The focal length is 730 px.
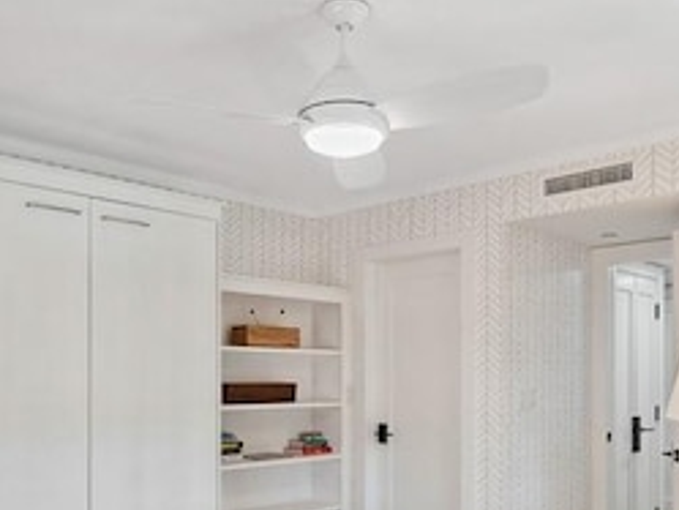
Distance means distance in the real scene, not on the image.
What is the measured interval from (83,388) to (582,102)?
243 centimetres

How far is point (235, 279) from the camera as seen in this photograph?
13.3ft

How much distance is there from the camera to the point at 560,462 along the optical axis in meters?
4.20

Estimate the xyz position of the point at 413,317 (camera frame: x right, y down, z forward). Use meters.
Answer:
(0.44, 0.41, 4.47)

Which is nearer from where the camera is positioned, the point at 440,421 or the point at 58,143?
the point at 58,143

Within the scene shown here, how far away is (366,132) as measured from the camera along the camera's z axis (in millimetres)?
2147

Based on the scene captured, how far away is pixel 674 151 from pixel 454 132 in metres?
0.95

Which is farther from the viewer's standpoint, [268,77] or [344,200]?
[344,200]

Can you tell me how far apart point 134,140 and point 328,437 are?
2.26 metres

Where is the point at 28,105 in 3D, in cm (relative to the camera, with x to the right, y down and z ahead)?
(-128, -59, 306)

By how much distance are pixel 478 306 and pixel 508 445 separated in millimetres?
770

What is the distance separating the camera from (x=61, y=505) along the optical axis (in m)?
3.00

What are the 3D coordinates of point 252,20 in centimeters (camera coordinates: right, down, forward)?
(-28, -70, 239)

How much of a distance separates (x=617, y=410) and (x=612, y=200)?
5.63 ft

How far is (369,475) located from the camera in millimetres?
4477

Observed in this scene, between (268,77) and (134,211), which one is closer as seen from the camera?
(268,77)

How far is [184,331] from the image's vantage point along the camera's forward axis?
3592mm

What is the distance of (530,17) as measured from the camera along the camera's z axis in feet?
8.01

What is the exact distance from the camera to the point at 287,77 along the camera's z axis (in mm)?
2764

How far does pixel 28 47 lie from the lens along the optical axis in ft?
8.44

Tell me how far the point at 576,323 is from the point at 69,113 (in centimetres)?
307

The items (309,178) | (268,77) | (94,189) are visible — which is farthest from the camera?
(309,178)

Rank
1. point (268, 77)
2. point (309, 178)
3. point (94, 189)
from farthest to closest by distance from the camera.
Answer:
point (309, 178) → point (94, 189) → point (268, 77)
